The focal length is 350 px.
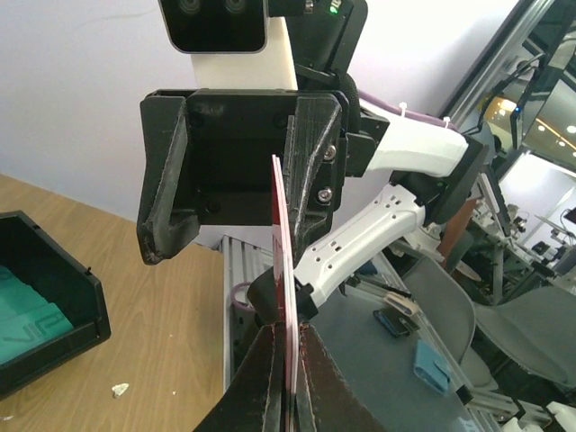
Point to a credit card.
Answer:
[282, 261]

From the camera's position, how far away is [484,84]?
26.81 inches

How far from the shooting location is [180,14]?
13.7 cm

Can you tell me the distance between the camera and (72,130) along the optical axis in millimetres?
602

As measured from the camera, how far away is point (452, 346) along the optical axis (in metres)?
0.891

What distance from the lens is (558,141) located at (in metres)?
3.600

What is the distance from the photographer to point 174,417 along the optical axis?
1.270ft

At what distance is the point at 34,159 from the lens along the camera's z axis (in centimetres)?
61.2

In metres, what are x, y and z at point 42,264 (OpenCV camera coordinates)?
(-0.282, 0.051, 0.404)

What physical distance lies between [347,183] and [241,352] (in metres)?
0.415

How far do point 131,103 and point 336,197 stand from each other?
53.2 cm

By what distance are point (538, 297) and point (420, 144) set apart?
1428 mm

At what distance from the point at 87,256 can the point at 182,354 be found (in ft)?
0.684

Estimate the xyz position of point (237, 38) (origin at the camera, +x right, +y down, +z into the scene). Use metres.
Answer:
(-0.021, -0.076, 0.146)

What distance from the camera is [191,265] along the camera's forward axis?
2.059 feet

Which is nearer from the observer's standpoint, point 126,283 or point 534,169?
point 126,283

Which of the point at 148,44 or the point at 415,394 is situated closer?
the point at 148,44

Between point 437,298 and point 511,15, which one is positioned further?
point 437,298
